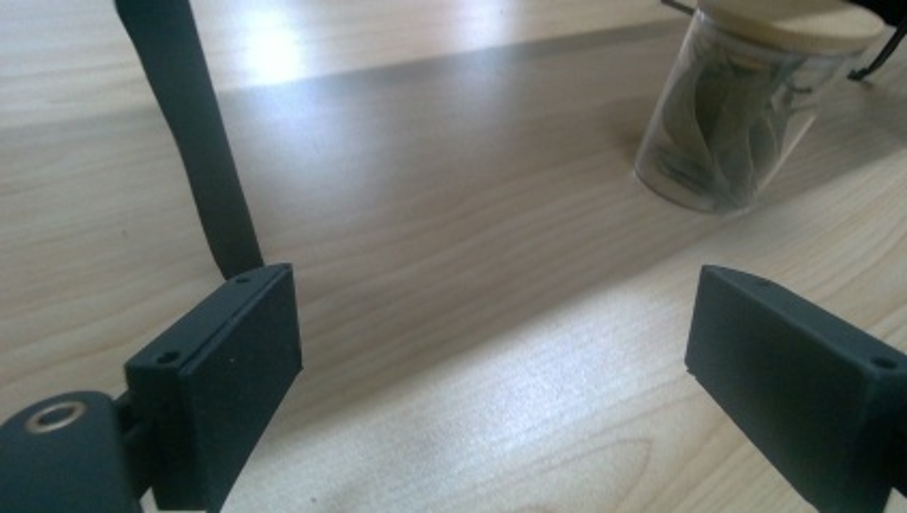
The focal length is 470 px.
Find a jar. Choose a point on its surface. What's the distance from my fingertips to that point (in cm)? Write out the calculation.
Where the fingertips would meet: at (492, 287), depth ≈ 11.4 cm
Jar: at (739, 105), depth ≈ 19.4 cm
Ahead = object depth − fingertip depth = 19.4 − 11.4 = 8.0 cm
Right of the fingertips ≈ 11.1 cm
Down from the fingertips ≈ -7.1 cm
Distance = √(ahead² + right² + down²) = √(8.0² + 11.1² + (-7.1)²) = 15.4 cm
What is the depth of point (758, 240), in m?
0.215
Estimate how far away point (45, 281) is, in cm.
17.0
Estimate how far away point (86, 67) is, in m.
0.285
